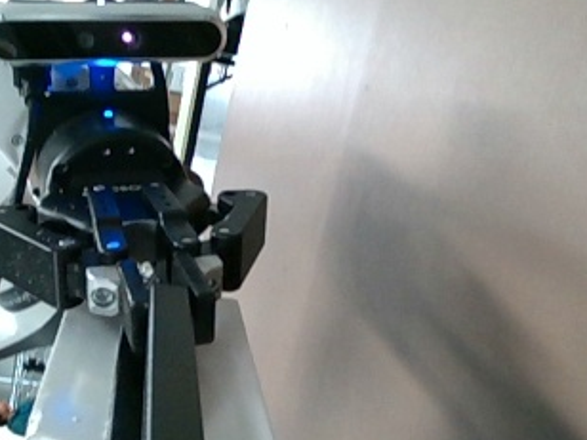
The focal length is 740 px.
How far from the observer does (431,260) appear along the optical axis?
427mm

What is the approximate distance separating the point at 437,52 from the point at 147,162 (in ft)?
0.77

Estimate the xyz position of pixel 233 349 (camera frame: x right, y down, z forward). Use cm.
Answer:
(-2.0, 4.3, 24.4)

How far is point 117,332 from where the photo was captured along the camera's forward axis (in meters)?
0.25

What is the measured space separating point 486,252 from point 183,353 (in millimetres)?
219

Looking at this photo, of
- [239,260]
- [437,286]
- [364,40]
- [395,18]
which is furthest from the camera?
[364,40]

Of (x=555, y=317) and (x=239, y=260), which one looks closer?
(x=239, y=260)

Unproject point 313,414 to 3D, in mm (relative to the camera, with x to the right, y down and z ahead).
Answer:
(15, 156, 589)

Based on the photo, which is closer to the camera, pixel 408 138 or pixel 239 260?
pixel 239 260

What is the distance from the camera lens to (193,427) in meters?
0.16

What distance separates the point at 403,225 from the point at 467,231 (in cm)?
8.7

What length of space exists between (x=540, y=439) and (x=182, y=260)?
0.16 metres

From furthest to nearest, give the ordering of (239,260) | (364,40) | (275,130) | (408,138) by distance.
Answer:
1. (275,130)
2. (364,40)
3. (408,138)
4. (239,260)

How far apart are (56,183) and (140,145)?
1.49 inches

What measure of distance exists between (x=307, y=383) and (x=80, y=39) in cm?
39.0

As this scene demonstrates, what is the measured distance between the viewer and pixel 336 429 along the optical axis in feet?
1.74

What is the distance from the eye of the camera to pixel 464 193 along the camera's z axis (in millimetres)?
402

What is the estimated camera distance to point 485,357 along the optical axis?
353 millimetres

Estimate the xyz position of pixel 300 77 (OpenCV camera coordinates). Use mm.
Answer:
(6, -159, 836)

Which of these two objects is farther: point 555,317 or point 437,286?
point 437,286

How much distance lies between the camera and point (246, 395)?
0.22m

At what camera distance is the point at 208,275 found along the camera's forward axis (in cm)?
25.0

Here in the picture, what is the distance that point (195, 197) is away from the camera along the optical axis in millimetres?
302
